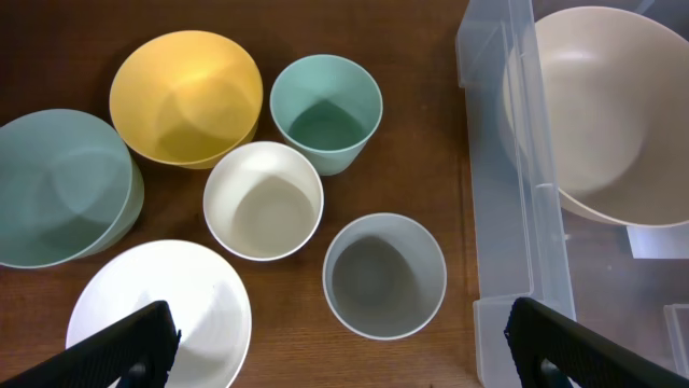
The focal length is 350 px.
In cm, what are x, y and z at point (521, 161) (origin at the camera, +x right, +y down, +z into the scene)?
(10.2, -2.0, 20.2)

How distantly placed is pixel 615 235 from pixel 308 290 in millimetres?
283

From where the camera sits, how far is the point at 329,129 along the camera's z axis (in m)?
0.322

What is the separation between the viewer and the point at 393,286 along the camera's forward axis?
0.290 metres

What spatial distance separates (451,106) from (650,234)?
0.218 metres

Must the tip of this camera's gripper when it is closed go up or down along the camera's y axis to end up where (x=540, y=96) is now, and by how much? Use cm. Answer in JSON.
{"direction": "up", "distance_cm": 8.9}

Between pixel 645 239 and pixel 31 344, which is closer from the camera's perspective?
pixel 31 344

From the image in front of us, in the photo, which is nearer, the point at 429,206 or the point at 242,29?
the point at 429,206

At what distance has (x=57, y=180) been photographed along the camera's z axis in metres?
0.295

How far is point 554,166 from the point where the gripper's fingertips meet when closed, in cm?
15.1

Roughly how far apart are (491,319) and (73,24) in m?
0.476

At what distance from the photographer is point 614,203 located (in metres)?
0.285

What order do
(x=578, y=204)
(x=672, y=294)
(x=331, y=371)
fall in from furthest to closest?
(x=672, y=294), (x=331, y=371), (x=578, y=204)

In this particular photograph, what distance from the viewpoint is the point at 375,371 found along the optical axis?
27.6 centimetres

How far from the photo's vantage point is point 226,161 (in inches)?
9.07

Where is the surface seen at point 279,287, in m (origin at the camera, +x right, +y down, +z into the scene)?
(-0.055, 0.076, 0.288)

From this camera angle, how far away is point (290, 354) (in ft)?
0.903

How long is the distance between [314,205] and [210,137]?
132 mm

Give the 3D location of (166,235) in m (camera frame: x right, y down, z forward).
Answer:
(-0.151, 0.034, 0.293)

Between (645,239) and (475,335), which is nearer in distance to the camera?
(475,335)

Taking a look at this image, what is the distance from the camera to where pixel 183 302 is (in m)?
0.276

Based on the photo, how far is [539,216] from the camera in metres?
0.183

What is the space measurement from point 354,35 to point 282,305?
273mm

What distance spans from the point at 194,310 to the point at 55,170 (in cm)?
17.3

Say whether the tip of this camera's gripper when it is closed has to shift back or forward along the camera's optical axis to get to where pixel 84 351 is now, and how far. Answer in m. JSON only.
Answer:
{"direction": "back", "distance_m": 0.029}

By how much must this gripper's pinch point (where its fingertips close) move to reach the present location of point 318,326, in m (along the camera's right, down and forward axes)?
(-0.021, 0.072, 0.187)

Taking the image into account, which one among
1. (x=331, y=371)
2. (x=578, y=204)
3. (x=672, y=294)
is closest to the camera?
(x=578, y=204)
